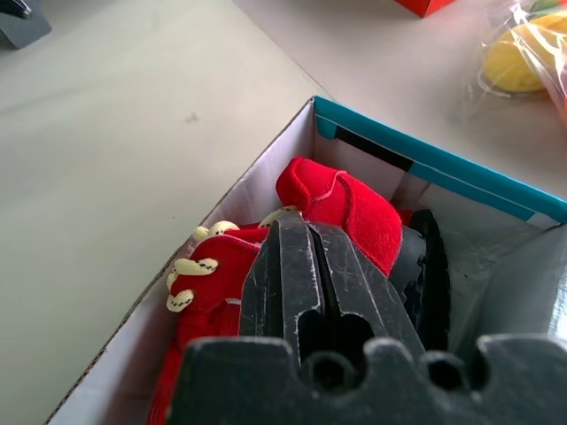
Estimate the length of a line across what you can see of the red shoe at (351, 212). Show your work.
True span: about 5.5 cm
Edges: (285, 168), (399, 245)
Span in the image = sqrt((399 - 285)^2 + (245 - 168)^2) = 138 px
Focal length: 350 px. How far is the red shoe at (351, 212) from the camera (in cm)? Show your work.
Distance from the camera = focal length * true span / span in the image = 350 * 5.5 / 138 = 13.9 cm
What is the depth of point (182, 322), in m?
0.137
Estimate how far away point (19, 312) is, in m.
0.207
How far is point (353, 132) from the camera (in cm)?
16.6
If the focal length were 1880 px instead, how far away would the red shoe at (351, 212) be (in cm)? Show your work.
Distance from the camera = focal length * true span / span in the image = 1880 * 5.5 / 138 = 74.9 cm
